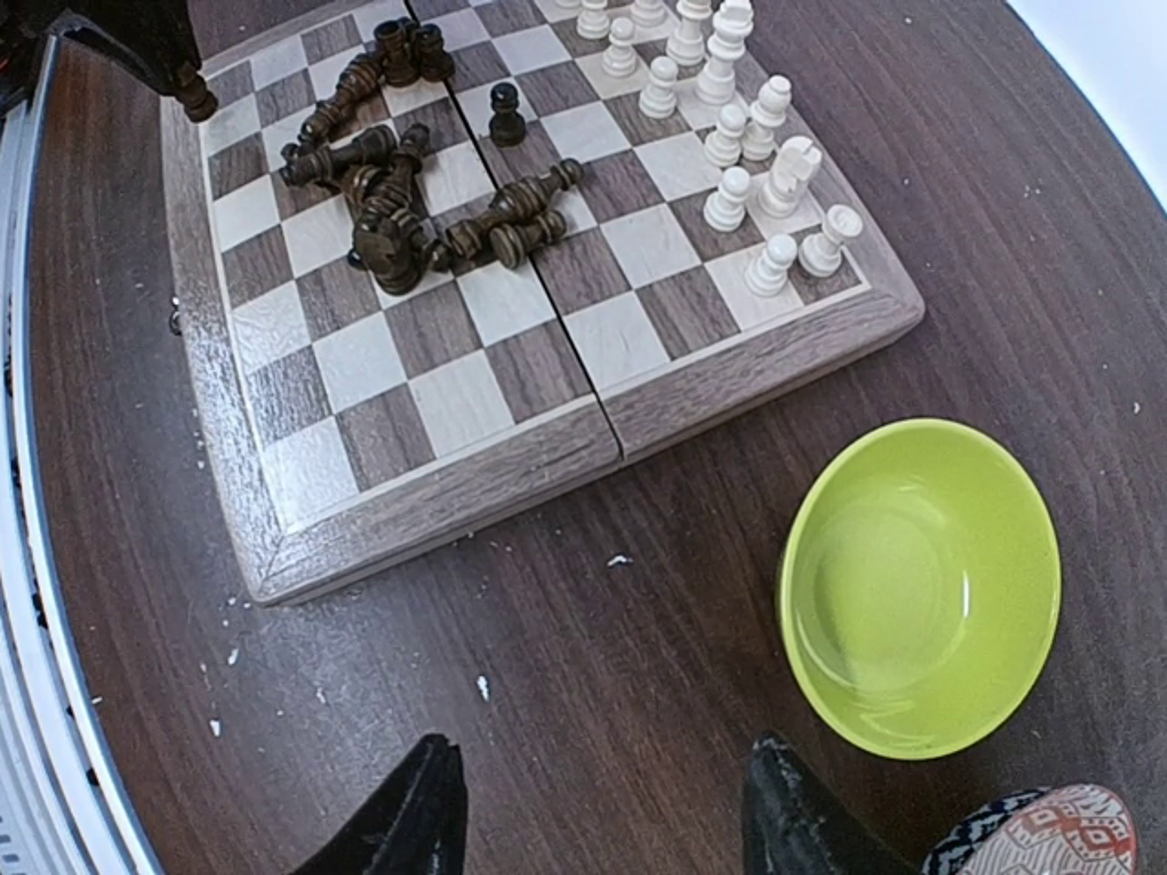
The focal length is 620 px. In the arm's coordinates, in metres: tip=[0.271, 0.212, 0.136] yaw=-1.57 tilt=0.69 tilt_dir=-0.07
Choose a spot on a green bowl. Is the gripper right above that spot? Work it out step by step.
Green bowl: pixel (921, 584)
Spot straight below the gripper: (580, 678)
Error right in the image ≈ 0.131 m
Error up in the image ≈ 0.027 m
Image right, in the arm's axes = (cos(yaw), sin(yaw)) = (cos(-1.57), sin(-1.57)) = (0.001, -1.000)
Image up, in the arm's axes = (-sin(yaw), cos(yaw)) = (1.000, 0.001)
Move = error right × image right + error up × image up = 0.131 × (0.001, -1.000) + 0.027 × (1.000, 0.001) = (0.027, -0.131) m
Goal = tip + move = (0.271, 0.212) + (0.027, -0.131) = (0.298, 0.081) m
Distance to move = √(0.027² + (-0.131)²) = 0.134 m
Lined up (within 0.02 m)? 0.134 ≥ 0.02, so no
